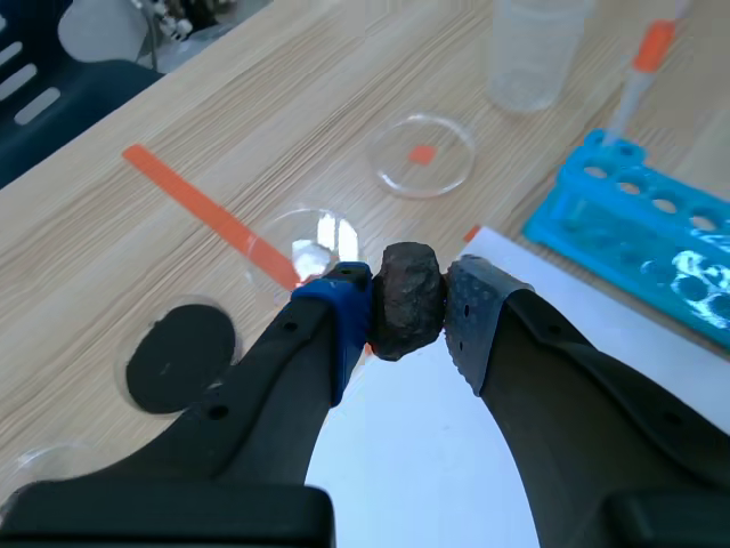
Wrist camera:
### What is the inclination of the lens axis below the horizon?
Roughly 59 deg

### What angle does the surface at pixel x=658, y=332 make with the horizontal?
Roughly 0 deg

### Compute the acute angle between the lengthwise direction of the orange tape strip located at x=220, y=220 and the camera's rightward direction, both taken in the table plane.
Roughly 41 deg

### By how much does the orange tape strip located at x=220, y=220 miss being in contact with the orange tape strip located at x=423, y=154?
Roughly 0.141 meters

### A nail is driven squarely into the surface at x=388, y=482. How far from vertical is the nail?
Roughly 0 deg

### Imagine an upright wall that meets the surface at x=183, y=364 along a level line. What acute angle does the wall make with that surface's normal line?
Roughly 2 deg

